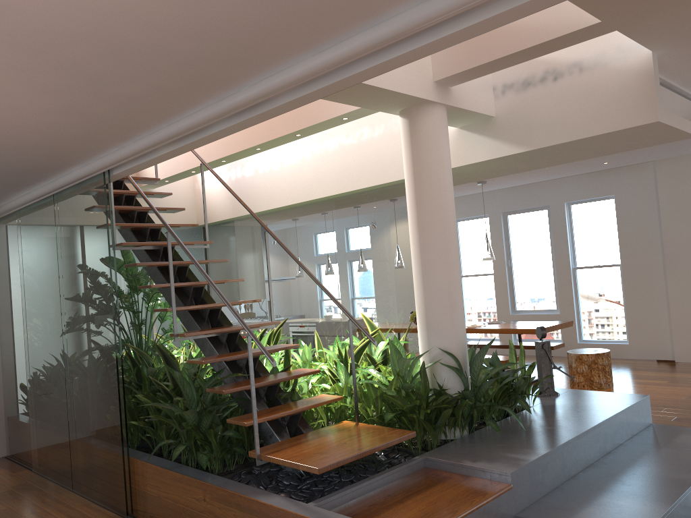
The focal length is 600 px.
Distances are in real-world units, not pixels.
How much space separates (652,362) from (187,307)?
261 inches

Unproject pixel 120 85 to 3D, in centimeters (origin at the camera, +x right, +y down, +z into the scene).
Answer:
(-96, -74, 254)

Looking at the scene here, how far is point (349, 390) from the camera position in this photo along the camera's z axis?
14.3 feet

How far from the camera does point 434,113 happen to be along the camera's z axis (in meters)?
4.01

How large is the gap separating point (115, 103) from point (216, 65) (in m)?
0.66

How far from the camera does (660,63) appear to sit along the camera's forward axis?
13.1 ft

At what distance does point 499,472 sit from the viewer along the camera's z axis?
3.17 metres

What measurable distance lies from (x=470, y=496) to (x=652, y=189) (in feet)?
21.8

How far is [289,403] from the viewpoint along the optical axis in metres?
3.80

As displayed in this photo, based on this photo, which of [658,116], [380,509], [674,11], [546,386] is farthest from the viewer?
[546,386]

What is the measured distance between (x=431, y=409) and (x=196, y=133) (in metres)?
2.18

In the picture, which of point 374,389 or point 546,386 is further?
point 546,386

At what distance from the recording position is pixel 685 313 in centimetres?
782

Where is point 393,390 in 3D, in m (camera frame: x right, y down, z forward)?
(0.31, 0.85, 3.88)

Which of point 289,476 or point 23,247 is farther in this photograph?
point 23,247

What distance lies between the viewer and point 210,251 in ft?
24.9

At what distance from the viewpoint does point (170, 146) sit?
3.47 m

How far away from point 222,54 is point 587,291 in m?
7.89

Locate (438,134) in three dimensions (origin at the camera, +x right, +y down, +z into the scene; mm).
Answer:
(623, -835, 4015)

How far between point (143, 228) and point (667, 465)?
160 inches

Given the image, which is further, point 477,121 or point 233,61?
point 477,121

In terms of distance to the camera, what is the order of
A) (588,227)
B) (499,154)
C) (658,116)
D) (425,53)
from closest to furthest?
(425,53)
(658,116)
(499,154)
(588,227)

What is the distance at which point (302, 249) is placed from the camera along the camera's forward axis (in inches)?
250
